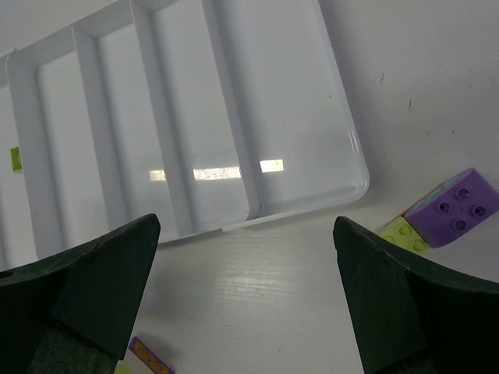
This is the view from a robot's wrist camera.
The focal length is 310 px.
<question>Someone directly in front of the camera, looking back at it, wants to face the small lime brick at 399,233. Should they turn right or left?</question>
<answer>left</answer>
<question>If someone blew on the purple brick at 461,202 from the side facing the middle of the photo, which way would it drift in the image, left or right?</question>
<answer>right</answer>
